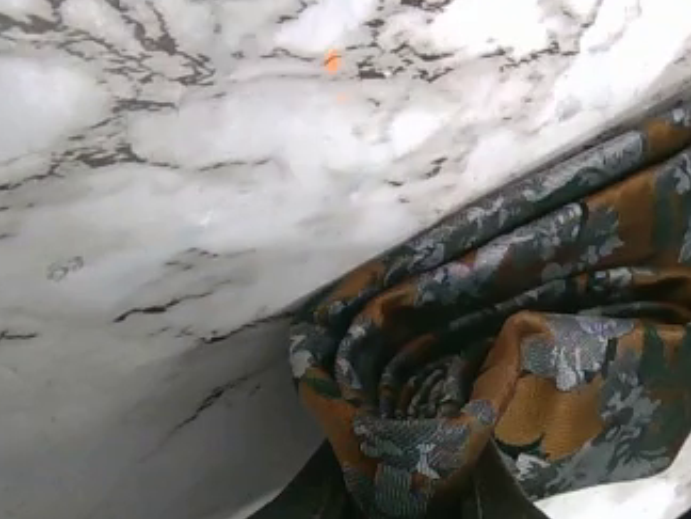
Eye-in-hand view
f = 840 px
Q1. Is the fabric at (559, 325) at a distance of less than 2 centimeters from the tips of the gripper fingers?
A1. no

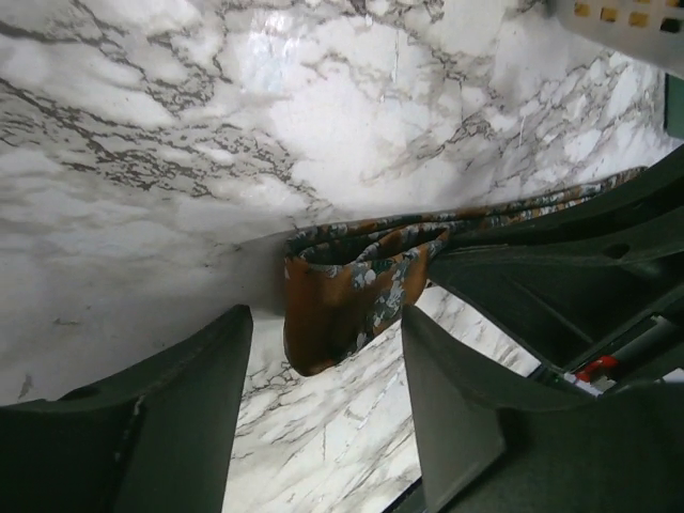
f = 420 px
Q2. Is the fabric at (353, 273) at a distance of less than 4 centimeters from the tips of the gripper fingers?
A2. yes

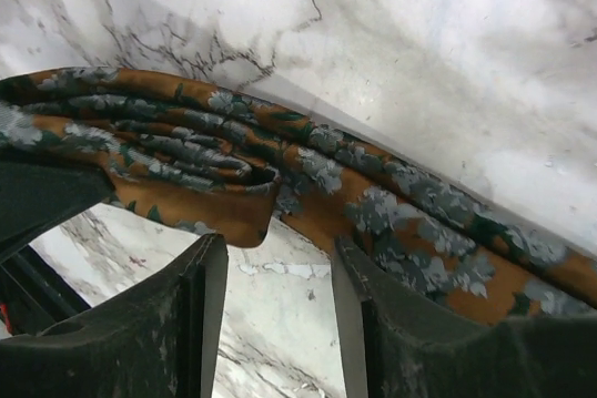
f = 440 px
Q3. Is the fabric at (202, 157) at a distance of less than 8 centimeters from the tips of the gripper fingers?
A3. yes

